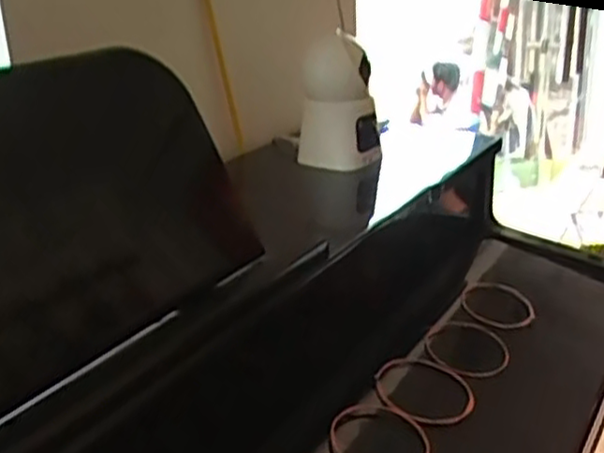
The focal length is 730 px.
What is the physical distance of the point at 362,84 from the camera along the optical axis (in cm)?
70.0

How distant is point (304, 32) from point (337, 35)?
0.052 metres

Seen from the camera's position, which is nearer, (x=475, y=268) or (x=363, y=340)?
(x=363, y=340)

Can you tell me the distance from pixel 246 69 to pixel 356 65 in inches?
7.91

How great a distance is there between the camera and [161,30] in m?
0.771

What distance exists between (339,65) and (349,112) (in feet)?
0.155

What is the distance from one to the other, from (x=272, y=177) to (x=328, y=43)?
0.157 metres

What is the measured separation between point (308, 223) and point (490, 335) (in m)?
0.244

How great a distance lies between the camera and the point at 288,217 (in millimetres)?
800

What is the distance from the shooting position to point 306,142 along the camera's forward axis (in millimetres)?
750

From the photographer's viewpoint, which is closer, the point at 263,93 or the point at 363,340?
the point at 363,340

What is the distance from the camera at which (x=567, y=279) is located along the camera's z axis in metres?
0.752

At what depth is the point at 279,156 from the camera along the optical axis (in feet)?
2.576

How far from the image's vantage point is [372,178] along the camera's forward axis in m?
0.734

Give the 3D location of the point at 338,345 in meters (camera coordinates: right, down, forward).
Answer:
(0.037, 0.121, 0.739)

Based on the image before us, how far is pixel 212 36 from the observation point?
0.747 metres

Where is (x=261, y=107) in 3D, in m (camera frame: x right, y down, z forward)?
(-0.046, -0.137, 0.840)

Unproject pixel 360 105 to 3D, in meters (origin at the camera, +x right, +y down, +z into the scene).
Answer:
(0.058, -0.118, 0.713)

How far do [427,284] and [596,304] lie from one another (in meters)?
0.203

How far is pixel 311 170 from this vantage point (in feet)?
2.461

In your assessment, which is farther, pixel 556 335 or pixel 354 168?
pixel 556 335
